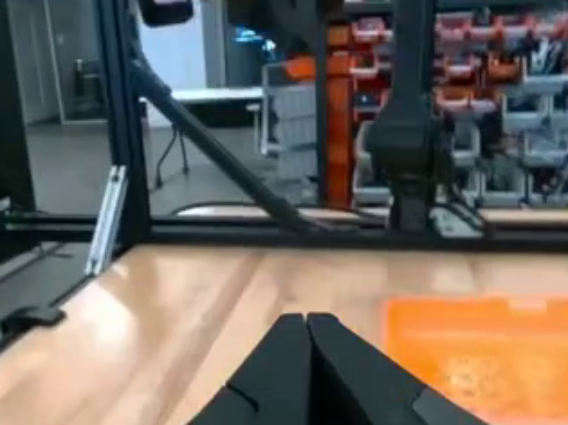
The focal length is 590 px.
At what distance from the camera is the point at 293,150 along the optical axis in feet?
8.60

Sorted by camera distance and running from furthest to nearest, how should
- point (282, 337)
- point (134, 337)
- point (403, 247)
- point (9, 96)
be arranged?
point (9, 96) > point (403, 247) > point (134, 337) > point (282, 337)

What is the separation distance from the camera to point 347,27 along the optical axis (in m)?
2.51

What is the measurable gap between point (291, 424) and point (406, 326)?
0.42m

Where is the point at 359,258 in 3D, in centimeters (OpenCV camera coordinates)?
(8.8, 5.5, 69.8)

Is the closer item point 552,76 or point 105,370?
point 105,370

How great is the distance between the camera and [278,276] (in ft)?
2.15

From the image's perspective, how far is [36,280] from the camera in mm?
2905

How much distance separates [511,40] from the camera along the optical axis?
213.8cm

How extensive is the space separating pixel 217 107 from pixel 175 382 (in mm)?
4316

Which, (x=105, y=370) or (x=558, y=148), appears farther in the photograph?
(x=558, y=148)

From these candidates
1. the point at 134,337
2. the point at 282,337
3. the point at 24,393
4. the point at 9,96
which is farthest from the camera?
the point at 9,96

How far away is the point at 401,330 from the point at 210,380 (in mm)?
156

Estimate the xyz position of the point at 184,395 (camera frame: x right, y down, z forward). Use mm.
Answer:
(-75, 138, 430)

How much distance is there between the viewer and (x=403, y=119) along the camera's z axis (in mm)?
675

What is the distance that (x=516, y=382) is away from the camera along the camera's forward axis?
41.8 cm

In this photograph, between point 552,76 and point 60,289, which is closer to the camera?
point 60,289

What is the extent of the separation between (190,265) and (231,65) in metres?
4.20

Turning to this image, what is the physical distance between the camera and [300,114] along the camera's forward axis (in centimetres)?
277.0

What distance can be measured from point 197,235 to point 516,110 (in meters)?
1.74

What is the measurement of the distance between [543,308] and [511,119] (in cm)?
184.9

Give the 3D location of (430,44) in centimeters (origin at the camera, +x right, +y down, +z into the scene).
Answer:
(16.0, -18.6, 66.2)

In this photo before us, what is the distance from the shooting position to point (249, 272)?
2.184 ft
